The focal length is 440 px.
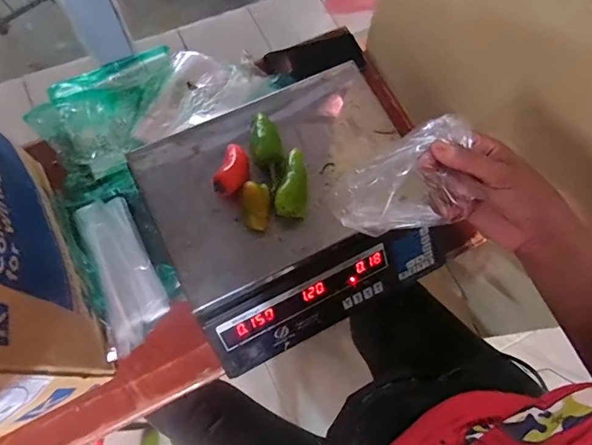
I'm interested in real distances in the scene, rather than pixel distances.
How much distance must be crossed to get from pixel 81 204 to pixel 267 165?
28.8cm

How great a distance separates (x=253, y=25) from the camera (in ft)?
4.079

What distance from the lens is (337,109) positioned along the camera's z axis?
1.961 ft

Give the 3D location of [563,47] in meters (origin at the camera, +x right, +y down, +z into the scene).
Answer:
(0.266, -0.174, 0.435)

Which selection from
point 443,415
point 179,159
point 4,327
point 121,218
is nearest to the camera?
point 4,327

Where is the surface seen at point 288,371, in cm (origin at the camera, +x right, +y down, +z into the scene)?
(-1.7, 33.4, 98.1)

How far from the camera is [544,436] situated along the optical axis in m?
0.253

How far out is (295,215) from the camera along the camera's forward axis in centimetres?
52.8

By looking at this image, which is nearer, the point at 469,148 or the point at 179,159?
the point at 469,148

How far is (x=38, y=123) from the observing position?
64.1 cm

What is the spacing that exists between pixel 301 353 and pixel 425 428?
0.611 m

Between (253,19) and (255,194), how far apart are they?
904mm

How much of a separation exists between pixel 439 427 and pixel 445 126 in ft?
0.845

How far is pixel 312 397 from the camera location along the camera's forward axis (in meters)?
0.978

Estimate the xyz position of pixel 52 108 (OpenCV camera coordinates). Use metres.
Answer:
(-0.359, -0.168, 0.645)

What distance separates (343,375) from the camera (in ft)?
3.221

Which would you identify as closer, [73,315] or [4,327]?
[4,327]

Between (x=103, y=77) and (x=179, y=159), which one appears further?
(x=103, y=77)

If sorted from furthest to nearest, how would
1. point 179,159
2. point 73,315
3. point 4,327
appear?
point 179,159 > point 73,315 > point 4,327

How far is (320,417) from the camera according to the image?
97.4cm

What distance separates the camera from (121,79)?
686mm

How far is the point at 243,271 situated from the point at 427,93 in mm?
390

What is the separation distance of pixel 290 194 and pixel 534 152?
292 mm
